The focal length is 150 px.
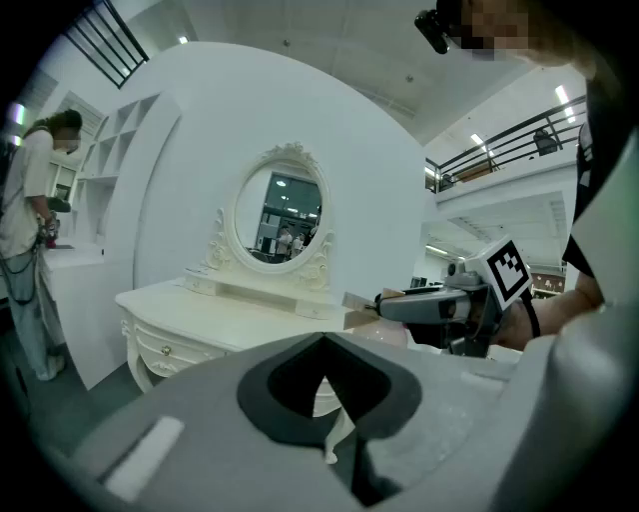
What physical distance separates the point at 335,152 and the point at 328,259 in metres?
0.610

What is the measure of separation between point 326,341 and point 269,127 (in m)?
1.033

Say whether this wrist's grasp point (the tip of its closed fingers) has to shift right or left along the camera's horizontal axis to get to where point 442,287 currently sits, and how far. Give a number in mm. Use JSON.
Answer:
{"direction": "right", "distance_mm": 167}

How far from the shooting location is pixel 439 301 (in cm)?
13.2

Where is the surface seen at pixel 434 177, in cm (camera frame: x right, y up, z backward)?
(246.8, 174.6, -260.5)

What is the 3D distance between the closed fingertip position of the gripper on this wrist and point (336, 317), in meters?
0.612

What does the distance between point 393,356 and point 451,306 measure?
0.120m

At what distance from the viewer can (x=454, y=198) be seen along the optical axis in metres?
2.158

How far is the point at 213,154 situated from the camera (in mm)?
655

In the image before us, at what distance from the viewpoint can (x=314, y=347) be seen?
8.6 centimetres

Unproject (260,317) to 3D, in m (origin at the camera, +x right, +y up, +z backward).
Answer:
(-0.241, -0.236, -0.545)

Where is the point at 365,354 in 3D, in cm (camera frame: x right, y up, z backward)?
(2.4, -5.2, -7.1)

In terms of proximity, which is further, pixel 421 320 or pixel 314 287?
pixel 314 287

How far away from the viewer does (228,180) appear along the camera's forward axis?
67.4 centimetres

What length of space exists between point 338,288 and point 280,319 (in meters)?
0.355

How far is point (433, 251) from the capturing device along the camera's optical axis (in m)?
3.567

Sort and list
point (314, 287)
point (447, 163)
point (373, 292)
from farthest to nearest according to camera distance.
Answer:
point (447, 163) → point (373, 292) → point (314, 287)

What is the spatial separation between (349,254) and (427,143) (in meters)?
4.044

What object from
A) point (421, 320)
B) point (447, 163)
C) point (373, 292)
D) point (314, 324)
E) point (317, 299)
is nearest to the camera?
point (421, 320)

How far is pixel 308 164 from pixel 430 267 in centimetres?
420.1

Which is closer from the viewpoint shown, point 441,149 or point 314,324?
point 314,324

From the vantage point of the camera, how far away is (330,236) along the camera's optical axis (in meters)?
0.755

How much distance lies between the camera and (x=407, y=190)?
868 millimetres

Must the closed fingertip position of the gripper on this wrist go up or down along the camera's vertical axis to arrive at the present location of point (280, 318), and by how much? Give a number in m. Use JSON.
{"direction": "down", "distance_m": 0.196}

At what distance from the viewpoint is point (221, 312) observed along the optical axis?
488 mm

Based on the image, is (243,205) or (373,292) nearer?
(243,205)

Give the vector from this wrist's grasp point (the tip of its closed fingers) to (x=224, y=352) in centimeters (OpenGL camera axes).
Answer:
(-27.7, -21.0, -22.4)
